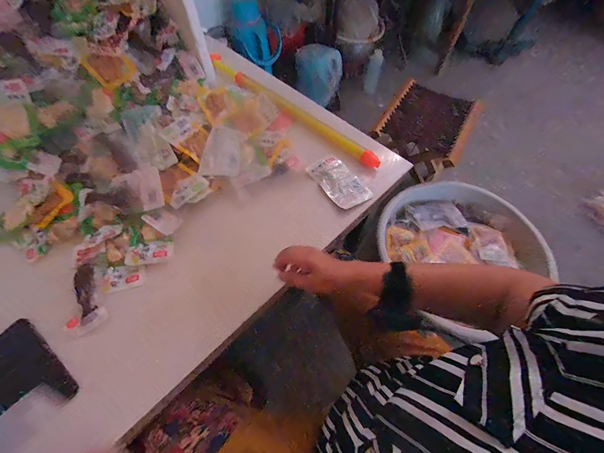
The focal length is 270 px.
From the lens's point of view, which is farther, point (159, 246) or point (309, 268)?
point (159, 246)

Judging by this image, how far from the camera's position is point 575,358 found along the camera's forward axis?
0.188 m

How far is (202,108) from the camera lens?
63.5 cm

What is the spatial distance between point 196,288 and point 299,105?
0.485 metres

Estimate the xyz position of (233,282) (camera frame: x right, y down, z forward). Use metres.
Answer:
(-0.117, 0.097, 0.471)

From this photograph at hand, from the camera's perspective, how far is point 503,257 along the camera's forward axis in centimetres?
82.3

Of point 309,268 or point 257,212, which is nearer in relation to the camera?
point 309,268

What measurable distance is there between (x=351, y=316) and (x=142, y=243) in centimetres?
38.1

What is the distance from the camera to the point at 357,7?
1.153 meters

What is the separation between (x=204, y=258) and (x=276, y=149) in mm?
286

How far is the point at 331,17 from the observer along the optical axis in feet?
3.876

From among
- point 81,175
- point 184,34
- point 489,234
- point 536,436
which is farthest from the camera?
point 489,234

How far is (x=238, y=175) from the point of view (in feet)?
1.820

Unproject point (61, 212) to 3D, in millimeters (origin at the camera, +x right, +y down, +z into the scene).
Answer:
(-463, -26, 523)

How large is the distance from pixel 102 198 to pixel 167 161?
13.9 centimetres

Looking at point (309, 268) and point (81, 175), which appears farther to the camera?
point (81, 175)

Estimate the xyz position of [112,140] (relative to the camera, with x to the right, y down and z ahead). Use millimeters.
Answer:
(-401, -182, 577)

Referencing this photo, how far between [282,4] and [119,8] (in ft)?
2.392

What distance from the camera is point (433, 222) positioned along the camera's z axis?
904 mm

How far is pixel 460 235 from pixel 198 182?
2.631ft

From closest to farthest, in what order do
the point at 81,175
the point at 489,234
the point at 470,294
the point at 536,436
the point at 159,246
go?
1. the point at 536,436
2. the point at 470,294
3. the point at 159,246
4. the point at 81,175
5. the point at 489,234

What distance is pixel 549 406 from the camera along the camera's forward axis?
0.185 meters

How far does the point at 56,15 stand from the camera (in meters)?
0.580
